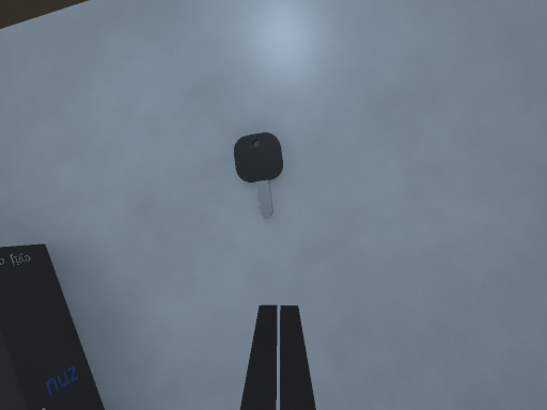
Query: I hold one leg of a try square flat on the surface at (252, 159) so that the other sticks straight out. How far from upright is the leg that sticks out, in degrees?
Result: 0 degrees
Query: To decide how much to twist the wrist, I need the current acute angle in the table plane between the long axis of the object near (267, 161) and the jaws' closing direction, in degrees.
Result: 82 degrees
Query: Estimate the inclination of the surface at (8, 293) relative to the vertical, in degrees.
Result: 0 degrees
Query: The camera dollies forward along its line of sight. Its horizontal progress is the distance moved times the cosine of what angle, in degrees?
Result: 80 degrees
